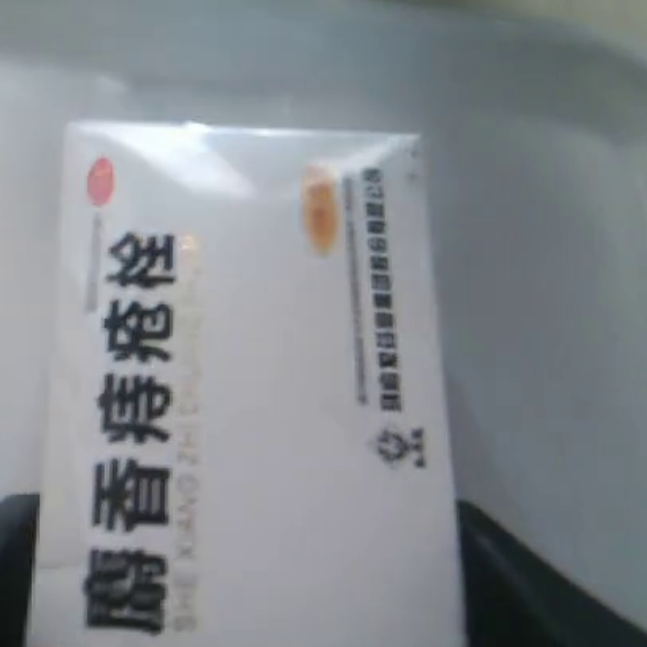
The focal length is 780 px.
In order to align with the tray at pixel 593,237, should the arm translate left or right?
right
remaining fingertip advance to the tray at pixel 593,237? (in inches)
about 2.3in
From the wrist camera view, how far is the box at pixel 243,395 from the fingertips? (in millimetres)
about 33mm
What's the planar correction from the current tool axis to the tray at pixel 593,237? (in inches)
right by 2.8in, then up by 1.4in
